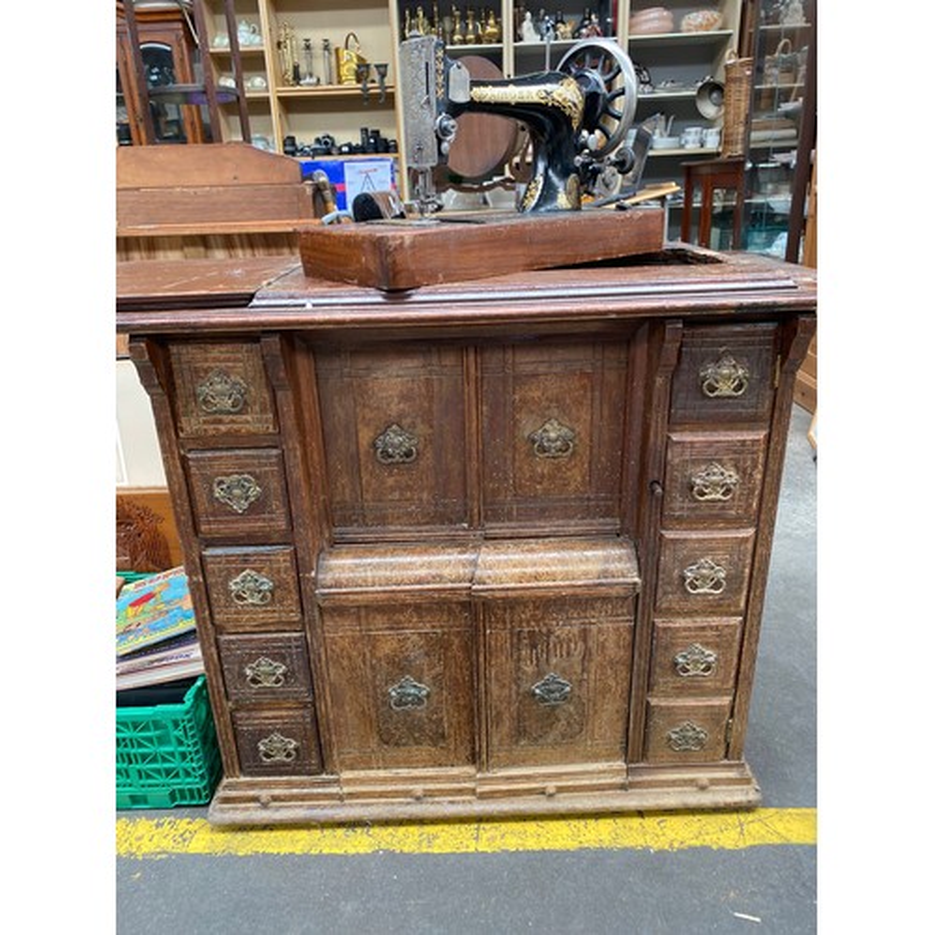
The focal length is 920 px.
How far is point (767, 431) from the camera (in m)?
0.977
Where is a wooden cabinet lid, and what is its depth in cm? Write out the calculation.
Location: (477, 571)
Opposite edges: (320, 575), (634, 563)
Apparent size = √((634 - 320)² + (575 - 563)²) = 314 px
True size ≈ 35.5 cm
Distance = focal length · true size / apparent size = 920 · 35.5 / 314 = 104.0 cm
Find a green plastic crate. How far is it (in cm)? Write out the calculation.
Location: (167, 748)
Opposite edges: (150, 806), (199, 676)
Apparent size = √((199 - 150)² + (806 - 676)²) = 139 px
True size ≈ 17.4 cm
Distance = focal length · true size / apparent size = 920 · 17.4 / 139 = 115.2 cm
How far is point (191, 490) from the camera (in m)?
0.994
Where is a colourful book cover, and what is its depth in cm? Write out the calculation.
Location: (152, 610)
Opposite edges: (116, 644), (187, 578)
Apparent size = √((187 - 116)² + (644 - 578)²) = 97 px
True size ≈ 13.2 cm
Distance = focal length · true size / apparent size = 920 · 13.2 / 97 = 125.2 cm
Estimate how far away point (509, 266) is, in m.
1.008
